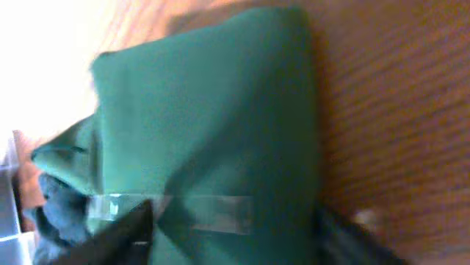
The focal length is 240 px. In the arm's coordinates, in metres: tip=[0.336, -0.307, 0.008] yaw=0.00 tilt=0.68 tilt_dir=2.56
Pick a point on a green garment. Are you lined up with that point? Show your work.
Green garment: pixel (200, 129)
Spot straight below the gripper: (232, 219)
Offset right in the image ≈ -0.006 m
Offset up in the image ≈ 0.036 m
Image right, in the arm's axes = (cos(yaw), sin(yaw)) = (cos(0.00), sin(0.00)) = (1.000, 0.000)
Image up, in the arm's axes = (-sin(yaw), cos(yaw)) = (0.000, 1.000)
Move = offset right × image right + offset up × image up = -0.006 × (1.000, 0.000) + 0.036 × (0.000, 1.000) = (-0.006, 0.036) m
Target = tip + move = (0.336, -0.307) + (-0.006, 0.036) = (0.330, -0.271) m
Distance to move = √((-0.006)² + 0.036²) = 0.036 m
Lined up (within 0.02 m)? 0.036 ≥ 0.02, so no
